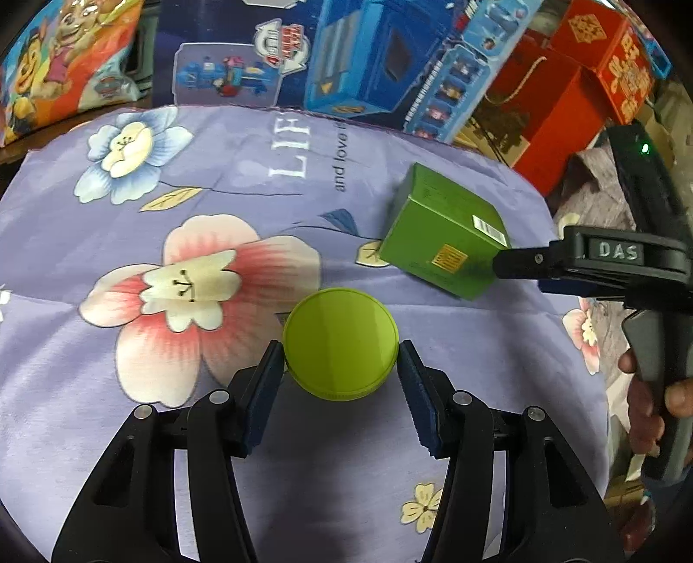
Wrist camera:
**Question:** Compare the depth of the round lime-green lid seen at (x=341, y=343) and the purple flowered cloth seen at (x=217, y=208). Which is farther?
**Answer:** purple flowered cloth

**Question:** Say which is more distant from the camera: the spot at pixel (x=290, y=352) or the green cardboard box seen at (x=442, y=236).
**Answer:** green cardboard box seen at (x=442, y=236)

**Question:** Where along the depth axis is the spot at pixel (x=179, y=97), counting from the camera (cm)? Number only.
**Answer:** 21.6

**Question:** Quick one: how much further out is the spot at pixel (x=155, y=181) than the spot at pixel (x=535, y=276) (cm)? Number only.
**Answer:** 7.8

